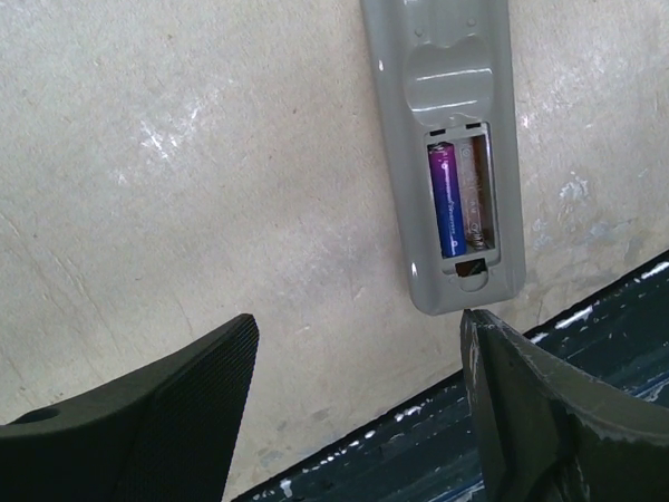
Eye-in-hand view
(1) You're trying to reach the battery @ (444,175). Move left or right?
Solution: For the battery @ (444,175), it's right.
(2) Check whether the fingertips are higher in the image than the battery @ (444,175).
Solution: No.
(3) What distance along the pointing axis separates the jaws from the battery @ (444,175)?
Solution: It's 5 cm.
